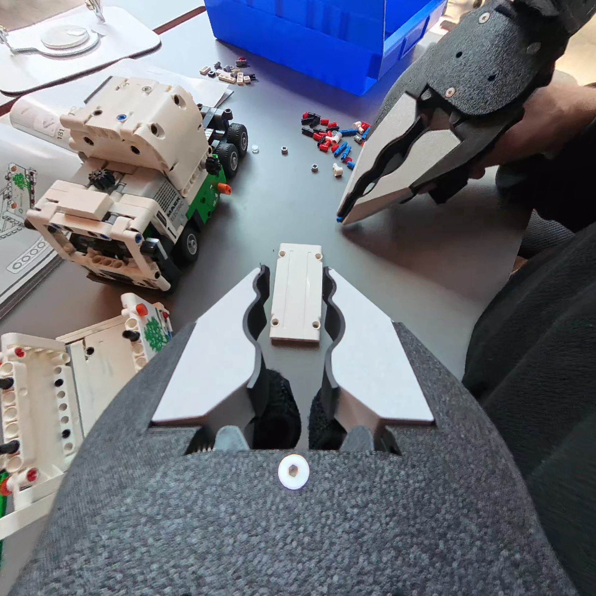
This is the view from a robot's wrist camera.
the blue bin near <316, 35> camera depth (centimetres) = 30.8
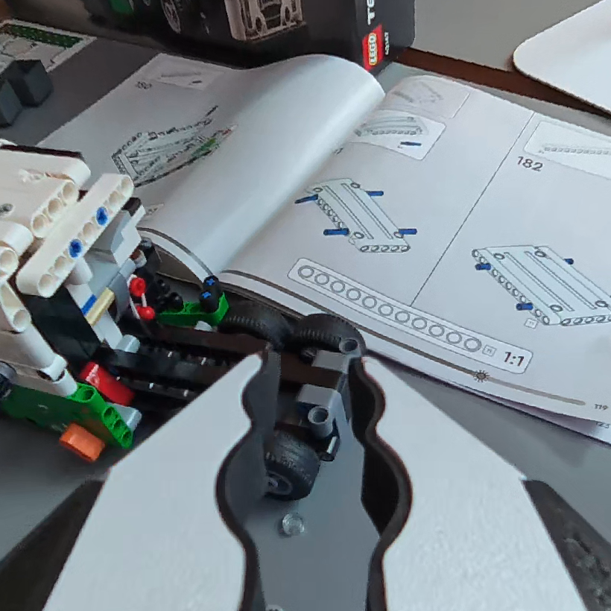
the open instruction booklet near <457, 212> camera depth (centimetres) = 30.0
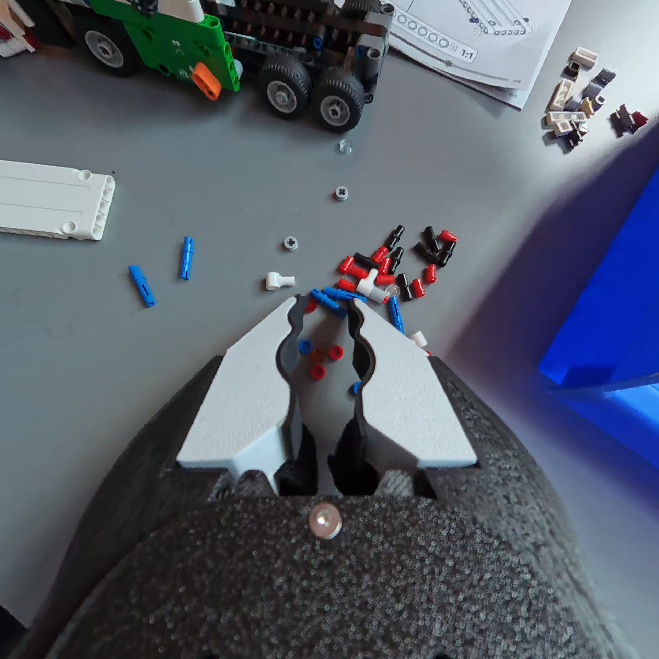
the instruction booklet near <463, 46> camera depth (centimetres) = 19.0
